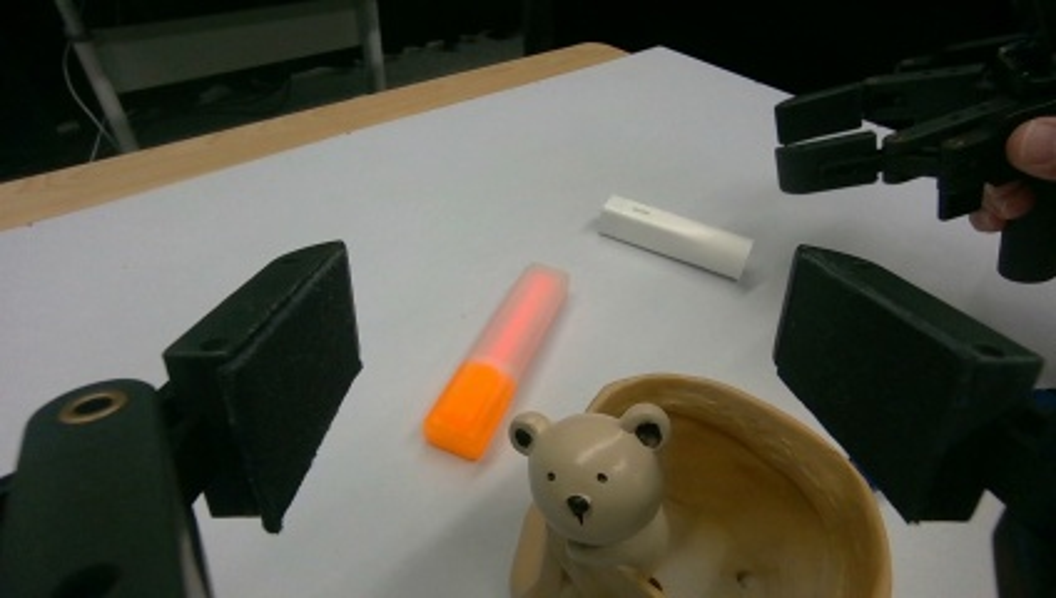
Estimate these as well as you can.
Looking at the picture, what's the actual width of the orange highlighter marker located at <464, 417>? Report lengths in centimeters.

2.4 cm

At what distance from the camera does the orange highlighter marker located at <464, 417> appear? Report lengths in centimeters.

21.3 cm

